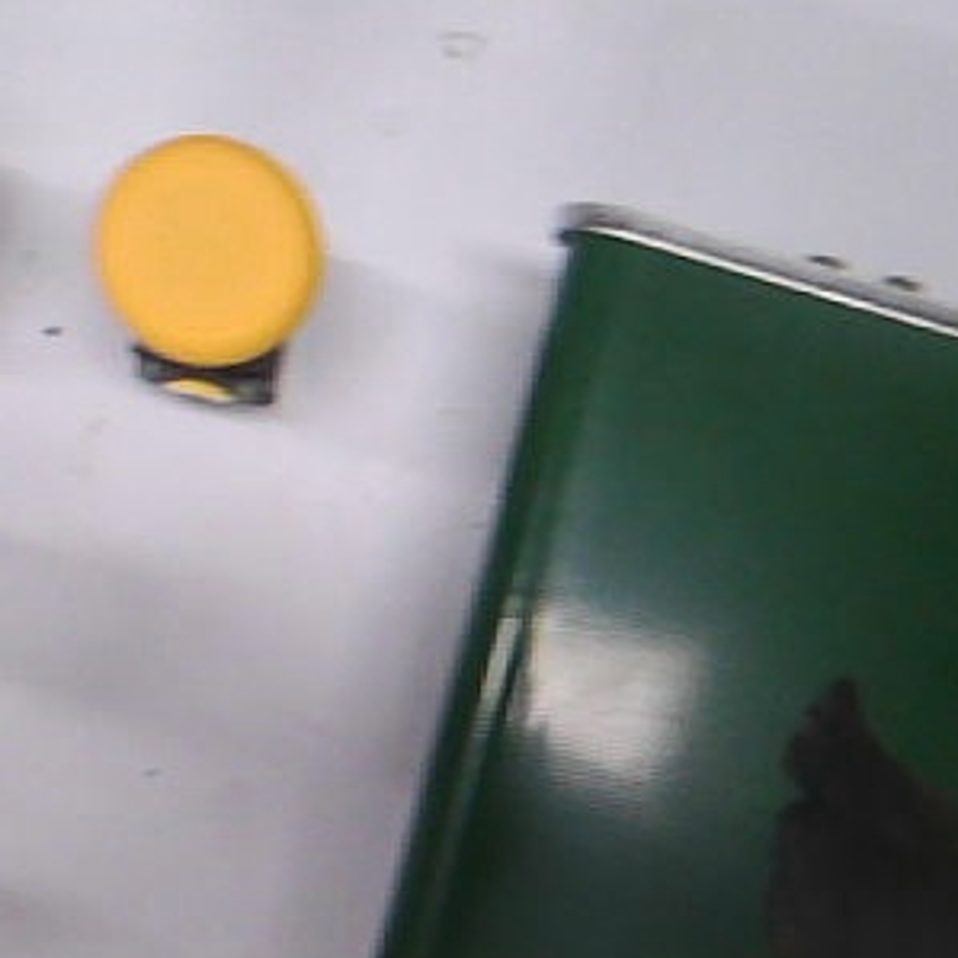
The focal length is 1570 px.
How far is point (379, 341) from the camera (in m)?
0.337
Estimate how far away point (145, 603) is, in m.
0.332
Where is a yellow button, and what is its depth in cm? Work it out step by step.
Position in the image: (209, 232)
Edge pixels: (173, 143), (246, 361)
Apparent size = sqrt((246 - 173)^2 + (361 - 143)^2) = 230 px
True size ≈ 3.8 cm
Depth = focal length * true size / apparent size = 1570 * 3.8 / 230 = 25.9 cm
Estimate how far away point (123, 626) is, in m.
0.331
